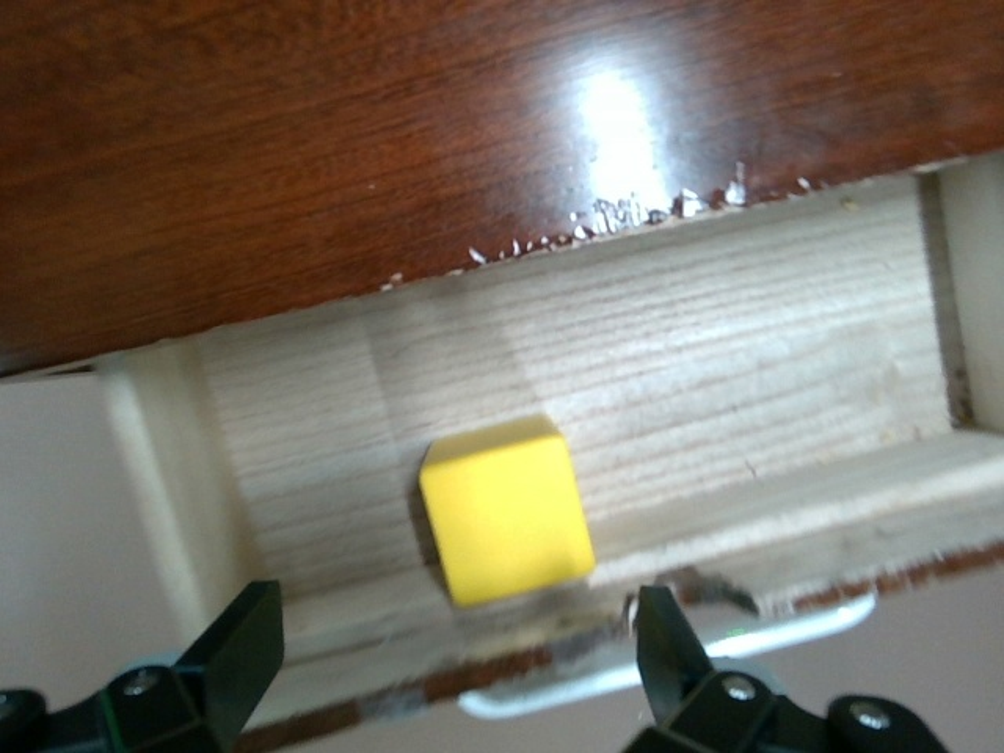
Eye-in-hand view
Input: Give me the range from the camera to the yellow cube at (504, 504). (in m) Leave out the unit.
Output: 0.198
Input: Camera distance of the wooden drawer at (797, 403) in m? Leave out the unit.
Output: 0.246
